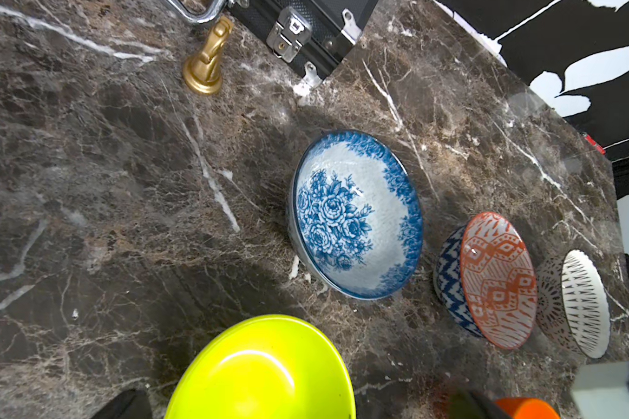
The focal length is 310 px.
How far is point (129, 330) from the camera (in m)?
0.188
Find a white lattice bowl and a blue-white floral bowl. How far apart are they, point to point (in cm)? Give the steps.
White lattice bowl: at (584, 320), depth ~ 38.6 cm
Blue-white floral bowl: at (355, 212), depth ~ 27.2 cm
Gap in the image plane ~ 32.7 cm
Depth gap = 38.6 - 27.2 = 11.4 cm
Total distance = sqrt(gap in the image plane**2 + depth gap**2) = sqrt(32.7**2 + 11.4**2) = 34.6 cm
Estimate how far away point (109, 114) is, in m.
0.206
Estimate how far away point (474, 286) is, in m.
0.336
